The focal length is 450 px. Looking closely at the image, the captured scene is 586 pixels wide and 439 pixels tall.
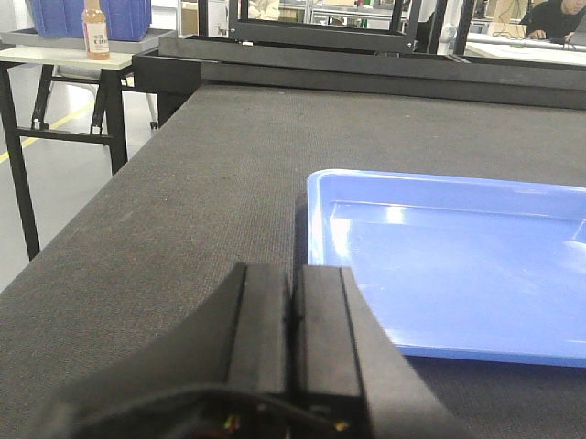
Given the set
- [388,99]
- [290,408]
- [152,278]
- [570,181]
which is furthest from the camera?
[388,99]

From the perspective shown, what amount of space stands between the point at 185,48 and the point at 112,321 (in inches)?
34.47

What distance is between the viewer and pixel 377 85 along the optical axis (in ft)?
3.325

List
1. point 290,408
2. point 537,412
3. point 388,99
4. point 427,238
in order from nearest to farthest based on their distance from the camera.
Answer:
point 290,408 → point 537,412 → point 427,238 → point 388,99

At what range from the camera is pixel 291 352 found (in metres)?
0.081

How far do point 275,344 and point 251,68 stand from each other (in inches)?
38.93

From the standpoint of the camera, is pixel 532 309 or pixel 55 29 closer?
pixel 532 309

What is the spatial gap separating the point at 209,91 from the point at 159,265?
2.181 feet

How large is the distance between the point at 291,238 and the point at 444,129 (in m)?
0.485

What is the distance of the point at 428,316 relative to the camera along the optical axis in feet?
1.106

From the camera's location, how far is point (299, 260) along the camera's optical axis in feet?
1.345

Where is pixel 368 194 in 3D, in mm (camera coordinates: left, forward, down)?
(-99, 525, -6)

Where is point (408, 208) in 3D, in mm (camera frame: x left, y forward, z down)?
(-142, 515, 10)

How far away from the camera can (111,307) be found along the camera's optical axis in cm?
31.5

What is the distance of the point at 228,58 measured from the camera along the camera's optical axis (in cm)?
101.7

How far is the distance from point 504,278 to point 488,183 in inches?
5.74

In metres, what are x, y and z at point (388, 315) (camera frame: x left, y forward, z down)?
(-0.077, 0.333, 0.085)

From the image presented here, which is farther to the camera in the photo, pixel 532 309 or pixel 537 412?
pixel 532 309

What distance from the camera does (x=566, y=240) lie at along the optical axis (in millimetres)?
454

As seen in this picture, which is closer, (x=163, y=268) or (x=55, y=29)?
(x=163, y=268)

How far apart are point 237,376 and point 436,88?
3.425ft

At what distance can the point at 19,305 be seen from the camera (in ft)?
1.036

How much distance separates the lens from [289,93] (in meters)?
0.979
